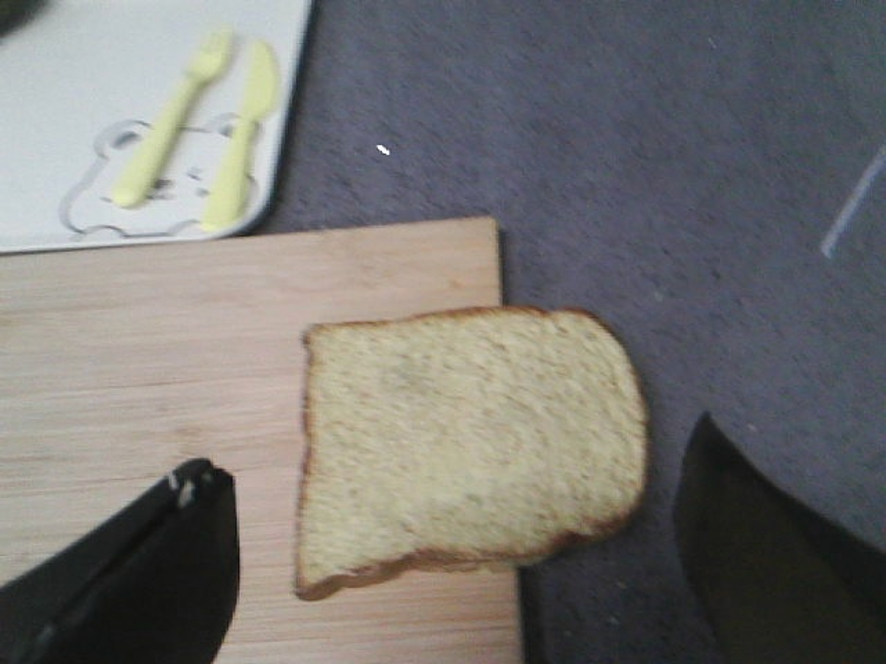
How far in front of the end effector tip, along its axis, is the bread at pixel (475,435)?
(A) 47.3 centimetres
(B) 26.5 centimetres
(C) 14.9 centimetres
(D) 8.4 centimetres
(C) 14.9 centimetres
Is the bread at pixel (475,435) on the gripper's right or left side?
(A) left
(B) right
(B) right
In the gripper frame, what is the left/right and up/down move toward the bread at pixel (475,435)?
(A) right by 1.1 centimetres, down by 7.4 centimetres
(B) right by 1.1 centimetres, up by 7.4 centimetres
(A) right by 1.1 centimetres, down by 7.4 centimetres
